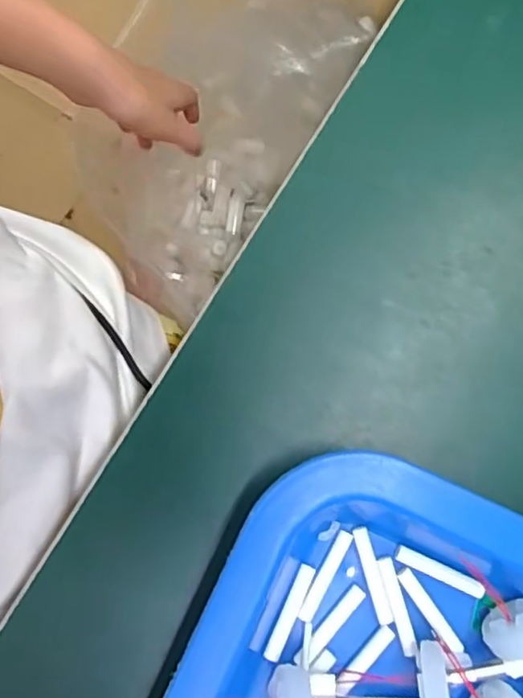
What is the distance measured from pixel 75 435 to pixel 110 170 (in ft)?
2.706

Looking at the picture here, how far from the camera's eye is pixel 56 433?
0.363 metres

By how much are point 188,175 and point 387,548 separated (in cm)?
72.1

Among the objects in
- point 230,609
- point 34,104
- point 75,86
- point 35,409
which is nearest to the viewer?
point 230,609

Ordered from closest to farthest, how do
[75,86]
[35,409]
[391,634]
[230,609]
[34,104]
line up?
[230,609] < [391,634] < [35,409] < [75,86] < [34,104]

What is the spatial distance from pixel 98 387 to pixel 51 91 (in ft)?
2.757

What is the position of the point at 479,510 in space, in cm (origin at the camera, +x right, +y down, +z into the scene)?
(6.3, 4.7, 17.9)

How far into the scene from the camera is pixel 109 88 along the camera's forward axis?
41.3 centimetres

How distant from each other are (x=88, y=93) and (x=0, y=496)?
26.1 centimetres

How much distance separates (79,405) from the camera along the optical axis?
1.225 ft

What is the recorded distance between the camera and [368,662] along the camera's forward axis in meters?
0.196

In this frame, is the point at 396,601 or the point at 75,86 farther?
the point at 75,86

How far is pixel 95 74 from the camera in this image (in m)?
0.405

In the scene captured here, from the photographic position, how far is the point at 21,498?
1.158 ft

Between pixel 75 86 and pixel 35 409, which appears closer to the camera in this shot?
pixel 35 409

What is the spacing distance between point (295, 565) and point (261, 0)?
1.062m

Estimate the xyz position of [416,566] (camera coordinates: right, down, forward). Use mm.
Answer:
(50, 70, 203)

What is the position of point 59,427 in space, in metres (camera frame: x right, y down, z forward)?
(-0.115, 0.045, 0.364)

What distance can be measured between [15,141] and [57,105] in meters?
0.095

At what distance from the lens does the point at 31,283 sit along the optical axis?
1.244ft

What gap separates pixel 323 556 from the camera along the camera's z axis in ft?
0.667

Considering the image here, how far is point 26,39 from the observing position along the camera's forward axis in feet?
1.262

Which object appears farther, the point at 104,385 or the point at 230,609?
the point at 104,385
